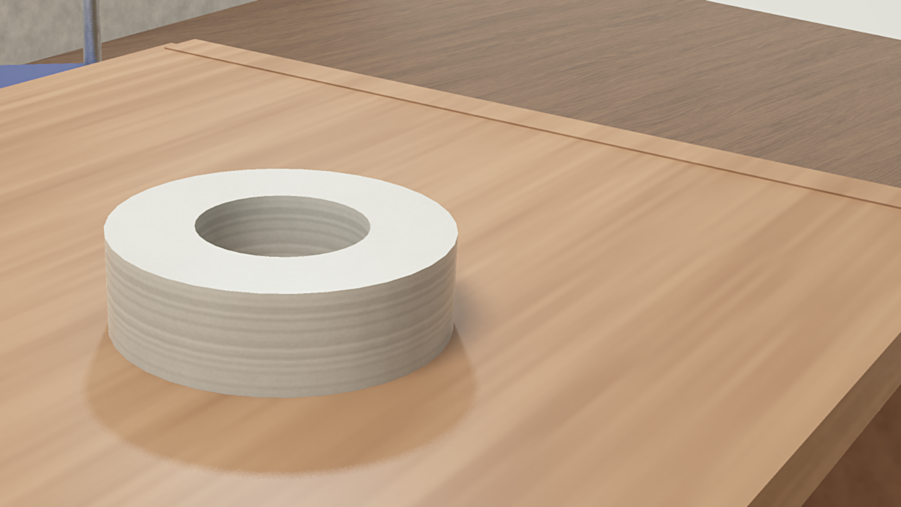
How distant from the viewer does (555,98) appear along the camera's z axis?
403.5cm

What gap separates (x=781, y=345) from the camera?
0.935 ft

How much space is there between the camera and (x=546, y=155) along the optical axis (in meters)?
0.386

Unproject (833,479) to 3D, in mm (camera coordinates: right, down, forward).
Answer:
(98, 58, 390)

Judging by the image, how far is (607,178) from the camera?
14.63 inches

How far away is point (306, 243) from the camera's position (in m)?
0.297

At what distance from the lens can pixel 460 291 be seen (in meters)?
0.302

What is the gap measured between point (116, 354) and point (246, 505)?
0.057 m

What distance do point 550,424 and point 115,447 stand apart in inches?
2.76

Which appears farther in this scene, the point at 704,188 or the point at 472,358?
the point at 704,188

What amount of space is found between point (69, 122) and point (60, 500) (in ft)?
0.624

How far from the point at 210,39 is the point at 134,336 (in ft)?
14.104

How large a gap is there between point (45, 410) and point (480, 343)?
0.079 metres

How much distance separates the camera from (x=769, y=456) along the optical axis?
0.245m

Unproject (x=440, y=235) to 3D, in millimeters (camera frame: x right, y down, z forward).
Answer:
(-2, -3, 277)

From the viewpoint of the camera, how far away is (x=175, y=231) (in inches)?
10.74

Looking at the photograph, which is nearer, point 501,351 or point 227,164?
point 501,351

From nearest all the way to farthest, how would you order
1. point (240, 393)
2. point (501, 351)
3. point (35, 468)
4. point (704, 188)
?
point (35, 468) < point (240, 393) < point (501, 351) < point (704, 188)

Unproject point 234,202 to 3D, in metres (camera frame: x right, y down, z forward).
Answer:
(-0.041, -0.010, 0.290)

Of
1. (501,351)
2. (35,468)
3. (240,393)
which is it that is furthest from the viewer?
(501,351)

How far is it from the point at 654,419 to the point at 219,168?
0.150 meters

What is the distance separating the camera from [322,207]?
293 millimetres

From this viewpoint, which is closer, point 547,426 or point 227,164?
point 547,426
